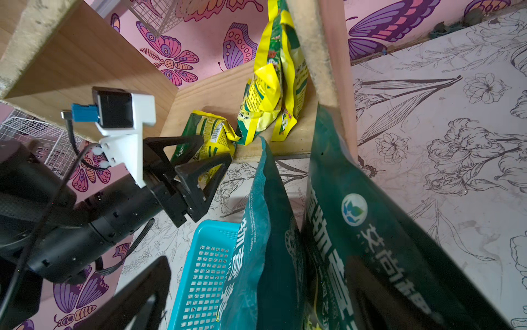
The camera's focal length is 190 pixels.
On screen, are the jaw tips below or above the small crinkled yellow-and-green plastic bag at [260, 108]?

The jaw tips appear below the small crinkled yellow-and-green plastic bag at [260, 108] in the frame.

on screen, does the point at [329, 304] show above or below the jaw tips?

The point at [329, 304] appears below the jaw tips in the image.

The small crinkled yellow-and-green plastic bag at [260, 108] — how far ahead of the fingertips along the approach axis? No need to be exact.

Close to 5 in.

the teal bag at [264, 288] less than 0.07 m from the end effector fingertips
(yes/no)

yes

